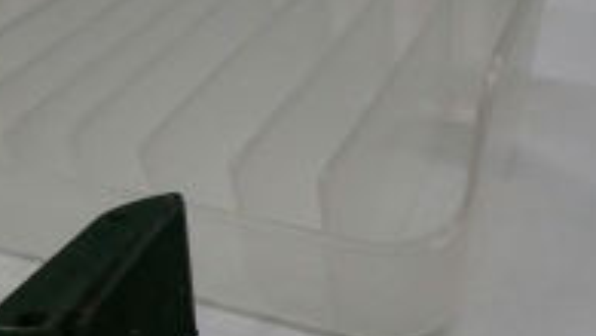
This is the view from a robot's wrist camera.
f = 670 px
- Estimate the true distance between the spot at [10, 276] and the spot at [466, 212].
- 172 millimeters
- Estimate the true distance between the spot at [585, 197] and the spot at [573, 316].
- 58 millimeters
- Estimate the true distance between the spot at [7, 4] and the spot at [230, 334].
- 184 millimeters
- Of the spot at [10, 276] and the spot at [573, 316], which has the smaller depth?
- the spot at [573, 316]
